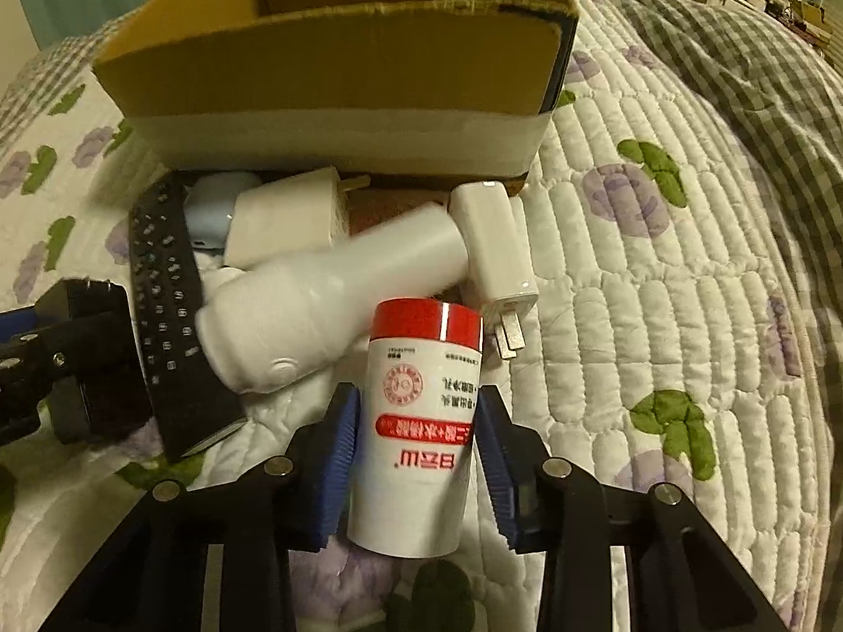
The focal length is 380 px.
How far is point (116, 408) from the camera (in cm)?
11.3
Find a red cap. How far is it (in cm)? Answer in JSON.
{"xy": [426, 321], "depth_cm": 9.8}
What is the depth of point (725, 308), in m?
0.130
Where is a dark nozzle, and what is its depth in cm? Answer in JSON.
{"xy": [171, 323], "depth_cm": 13.1}
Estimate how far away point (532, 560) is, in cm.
10.1
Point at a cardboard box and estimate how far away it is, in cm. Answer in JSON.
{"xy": [350, 58], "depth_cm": 11.1}
